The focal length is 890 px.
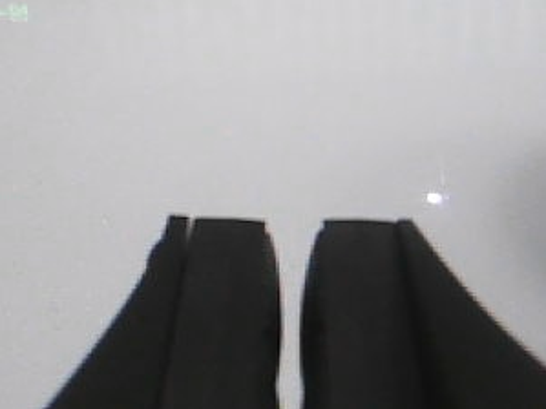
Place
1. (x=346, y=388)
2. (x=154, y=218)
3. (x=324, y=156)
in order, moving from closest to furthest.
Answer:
1. (x=346, y=388)
2. (x=154, y=218)
3. (x=324, y=156)

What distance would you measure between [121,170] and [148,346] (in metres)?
0.387

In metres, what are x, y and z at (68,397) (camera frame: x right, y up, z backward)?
(-0.017, -0.016, -0.080)

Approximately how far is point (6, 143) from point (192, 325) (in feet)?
1.417

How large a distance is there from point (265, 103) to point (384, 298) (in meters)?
0.421

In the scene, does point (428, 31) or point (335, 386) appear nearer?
point (335, 386)

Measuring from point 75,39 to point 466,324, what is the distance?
0.556 metres

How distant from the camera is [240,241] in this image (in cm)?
10.9

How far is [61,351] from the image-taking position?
36.2cm

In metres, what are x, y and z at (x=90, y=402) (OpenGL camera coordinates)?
(-0.015, -0.016, -0.079)

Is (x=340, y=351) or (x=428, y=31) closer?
(x=340, y=351)

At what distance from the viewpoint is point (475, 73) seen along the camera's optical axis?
0.530 metres

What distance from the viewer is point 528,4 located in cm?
60.8

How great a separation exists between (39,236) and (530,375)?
366 mm

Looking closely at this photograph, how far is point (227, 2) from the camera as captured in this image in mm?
647

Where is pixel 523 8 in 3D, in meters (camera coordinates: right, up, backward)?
(0.174, 0.135, -0.606)

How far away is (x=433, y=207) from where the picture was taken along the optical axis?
42.1cm

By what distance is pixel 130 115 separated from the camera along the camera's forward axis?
1.694 ft

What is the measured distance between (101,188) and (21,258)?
0.196 feet

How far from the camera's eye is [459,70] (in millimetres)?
536

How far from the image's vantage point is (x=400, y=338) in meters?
0.097

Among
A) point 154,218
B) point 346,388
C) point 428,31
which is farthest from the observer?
point 428,31

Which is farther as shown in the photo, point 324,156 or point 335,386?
point 324,156
